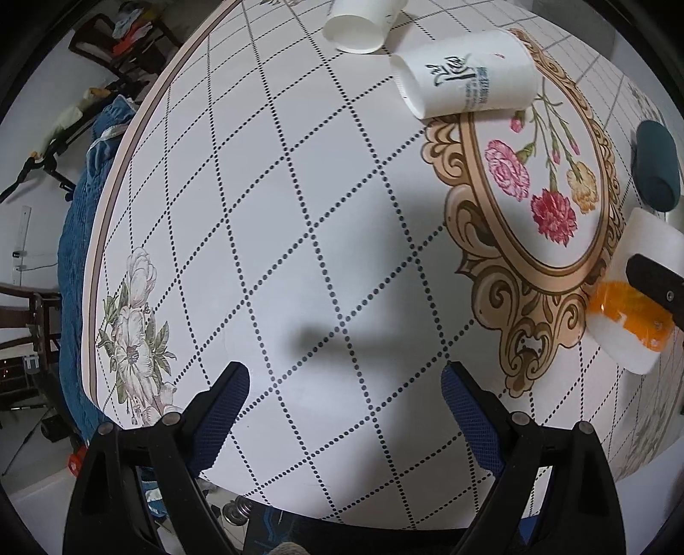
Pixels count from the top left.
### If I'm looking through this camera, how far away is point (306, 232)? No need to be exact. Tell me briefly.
165 mm, roughly.

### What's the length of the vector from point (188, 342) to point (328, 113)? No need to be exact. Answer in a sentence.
My estimate is 205 mm.

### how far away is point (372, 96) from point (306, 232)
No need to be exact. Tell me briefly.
Roughly 121 mm in a straight line.

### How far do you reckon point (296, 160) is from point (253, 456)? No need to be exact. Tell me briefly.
About 225 mm.

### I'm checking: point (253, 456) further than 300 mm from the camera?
No.

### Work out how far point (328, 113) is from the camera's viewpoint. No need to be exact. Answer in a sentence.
The camera is 164 mm from point (328, 113).

